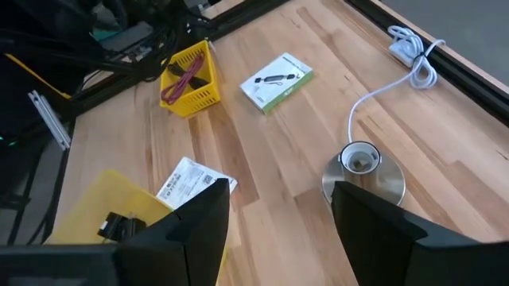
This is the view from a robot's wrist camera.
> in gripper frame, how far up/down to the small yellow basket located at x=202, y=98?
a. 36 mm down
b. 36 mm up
a. 36 mm down
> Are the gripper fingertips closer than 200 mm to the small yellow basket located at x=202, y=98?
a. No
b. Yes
a. No
